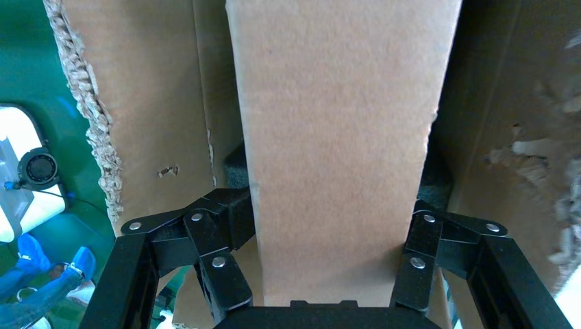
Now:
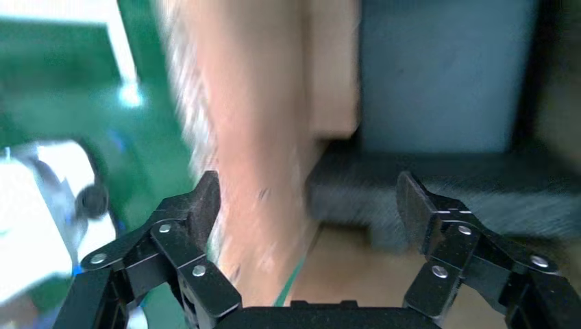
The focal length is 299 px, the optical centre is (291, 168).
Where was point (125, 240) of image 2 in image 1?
on the gripper
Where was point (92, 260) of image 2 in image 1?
on the gripper
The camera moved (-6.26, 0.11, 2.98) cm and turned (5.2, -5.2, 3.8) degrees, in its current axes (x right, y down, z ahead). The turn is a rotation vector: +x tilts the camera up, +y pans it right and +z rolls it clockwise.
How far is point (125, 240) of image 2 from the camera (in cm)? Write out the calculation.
Same point in image 1: it moves with the camera, so can't triangulate
Depth by eye: about 10.5 cm
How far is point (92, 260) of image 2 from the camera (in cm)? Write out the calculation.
Same point in image 1: it moves with the camera, so can't triangulate
Depth by eye: about 9.4 cm
